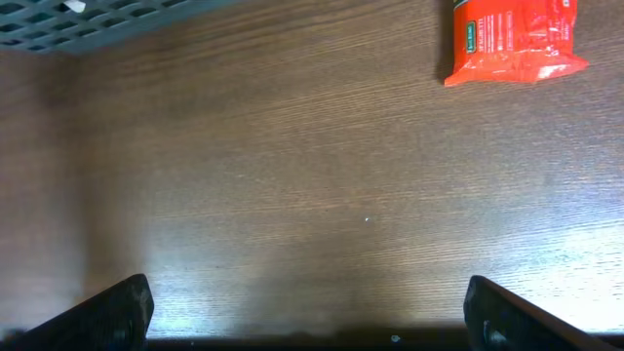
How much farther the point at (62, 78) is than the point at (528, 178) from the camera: 13.0 centimeters.
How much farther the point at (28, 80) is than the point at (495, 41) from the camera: 17.7 centimeters.
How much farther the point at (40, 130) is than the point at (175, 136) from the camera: 5.5 centimeters.
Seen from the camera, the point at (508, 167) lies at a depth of 27.6 centimeters.
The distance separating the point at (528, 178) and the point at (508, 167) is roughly 1.9 centimeters.
